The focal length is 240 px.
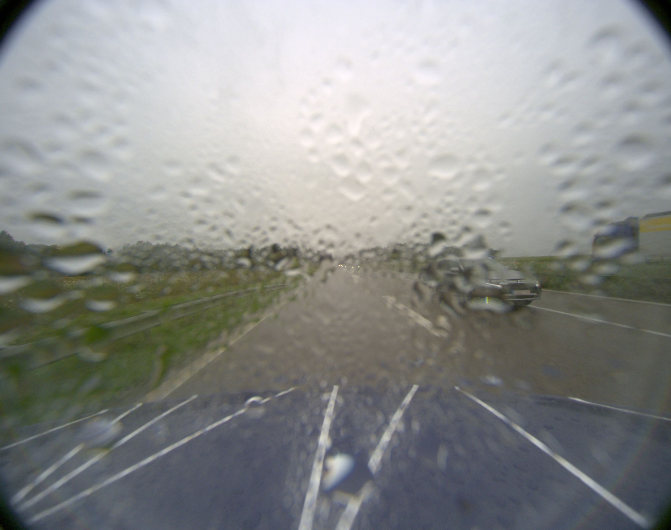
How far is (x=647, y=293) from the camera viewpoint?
7.94 m

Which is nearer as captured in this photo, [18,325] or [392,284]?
[18,325]

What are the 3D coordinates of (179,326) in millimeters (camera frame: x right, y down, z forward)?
(-3356, 1244, 5008)

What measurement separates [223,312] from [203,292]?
1034 cm

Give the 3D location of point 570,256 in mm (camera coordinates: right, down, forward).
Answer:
(12015, -581, 12124)

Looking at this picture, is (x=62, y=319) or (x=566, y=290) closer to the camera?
(x=62, y=319)

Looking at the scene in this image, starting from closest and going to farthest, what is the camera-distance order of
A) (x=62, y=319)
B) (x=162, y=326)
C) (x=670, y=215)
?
(x=162, y=326) → (x=62, y=319) → (x=670, y=215)

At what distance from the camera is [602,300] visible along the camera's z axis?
8.68 metres

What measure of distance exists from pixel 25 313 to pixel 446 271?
16.1 m

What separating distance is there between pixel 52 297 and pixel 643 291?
23821 millimetres

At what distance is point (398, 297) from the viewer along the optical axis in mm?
10825

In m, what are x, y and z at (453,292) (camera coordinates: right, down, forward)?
(4.53, 0.96, 9.15)

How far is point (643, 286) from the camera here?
8.11m

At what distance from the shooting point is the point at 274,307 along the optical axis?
9.51m

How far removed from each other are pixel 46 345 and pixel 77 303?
13.1ft

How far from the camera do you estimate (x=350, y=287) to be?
631 inches

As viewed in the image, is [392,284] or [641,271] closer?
[641,271]

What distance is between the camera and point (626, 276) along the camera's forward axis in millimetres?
8444

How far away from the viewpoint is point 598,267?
10.7 m

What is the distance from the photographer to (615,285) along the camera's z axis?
873cm

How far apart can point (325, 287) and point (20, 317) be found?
13423 millimetres

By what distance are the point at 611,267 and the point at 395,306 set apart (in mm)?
9658

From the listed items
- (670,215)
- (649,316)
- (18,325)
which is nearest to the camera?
(649,316)
